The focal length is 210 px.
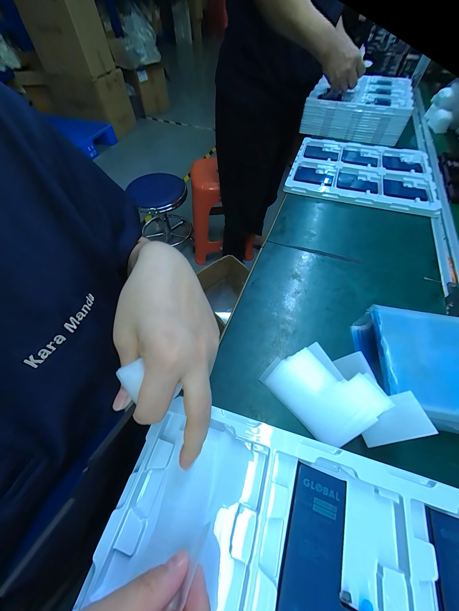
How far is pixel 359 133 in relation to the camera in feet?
2.013

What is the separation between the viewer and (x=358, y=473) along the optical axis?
174 mm

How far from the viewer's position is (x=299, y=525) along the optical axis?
16.2 cm

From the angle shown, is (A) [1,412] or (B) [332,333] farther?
(B) [332,333]

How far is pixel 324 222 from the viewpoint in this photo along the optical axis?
435 millimetres

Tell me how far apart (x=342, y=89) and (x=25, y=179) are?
0.903 metres

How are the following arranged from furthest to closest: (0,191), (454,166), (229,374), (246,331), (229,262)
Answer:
(229,262) > (454,166) > (246,331) > (229,374) > (0,191)

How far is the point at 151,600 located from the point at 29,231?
24.1 cm

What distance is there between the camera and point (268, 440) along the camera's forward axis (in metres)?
0.188

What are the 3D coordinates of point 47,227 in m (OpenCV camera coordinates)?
(-0.136, -0.058, 0.160)

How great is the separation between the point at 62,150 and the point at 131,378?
0.194 meters

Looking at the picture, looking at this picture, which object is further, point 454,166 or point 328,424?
point 454,166

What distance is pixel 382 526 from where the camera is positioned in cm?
16.4

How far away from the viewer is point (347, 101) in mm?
602

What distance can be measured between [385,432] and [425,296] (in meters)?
0.242

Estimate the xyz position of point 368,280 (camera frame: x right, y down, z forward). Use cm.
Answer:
(23.2, -4.1, 35.7)

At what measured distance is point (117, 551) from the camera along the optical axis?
0.517 ft

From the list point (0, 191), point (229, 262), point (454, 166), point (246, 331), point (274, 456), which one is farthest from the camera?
point (229, 262)

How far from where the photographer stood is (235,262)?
2.931 feet

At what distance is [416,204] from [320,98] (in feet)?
1.499

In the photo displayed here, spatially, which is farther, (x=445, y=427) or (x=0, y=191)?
(x=445, y=427)

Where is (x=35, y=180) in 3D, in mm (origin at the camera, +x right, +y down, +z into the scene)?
(-139, -89, 153)

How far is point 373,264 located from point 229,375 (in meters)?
0.313
